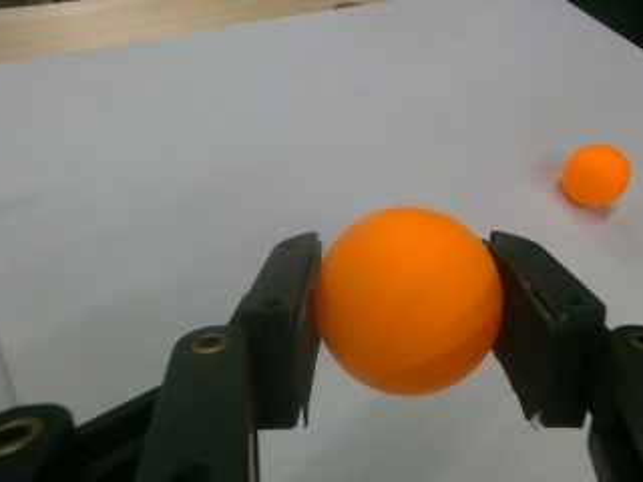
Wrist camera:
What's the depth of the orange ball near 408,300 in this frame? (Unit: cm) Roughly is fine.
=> 7 cm.
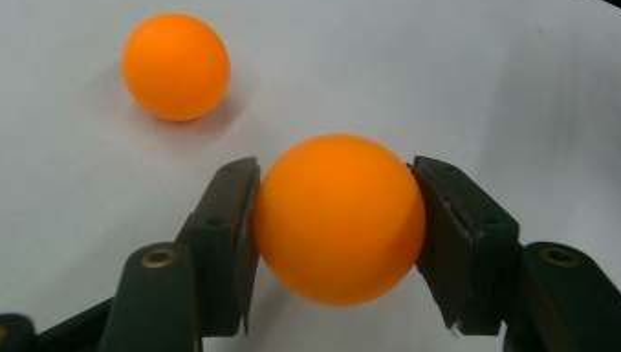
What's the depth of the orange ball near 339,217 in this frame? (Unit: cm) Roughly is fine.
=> 7 cm.
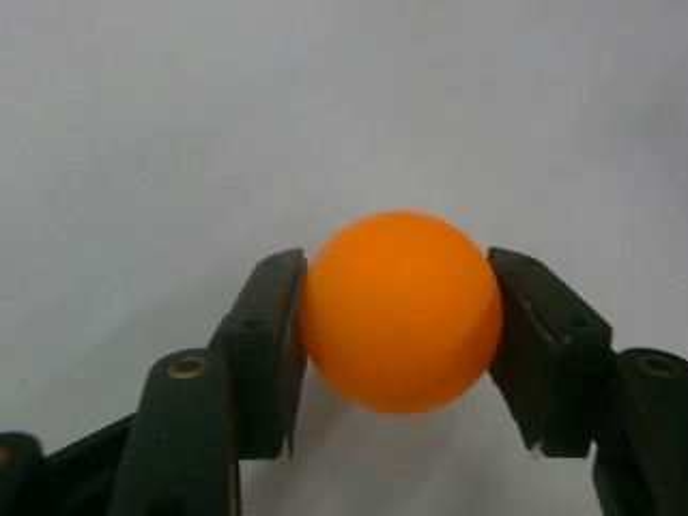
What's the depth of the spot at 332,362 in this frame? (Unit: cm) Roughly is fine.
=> 7 cm.
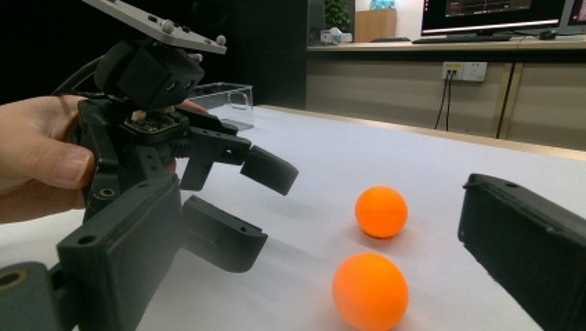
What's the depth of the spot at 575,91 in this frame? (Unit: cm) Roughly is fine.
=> 114 cm.
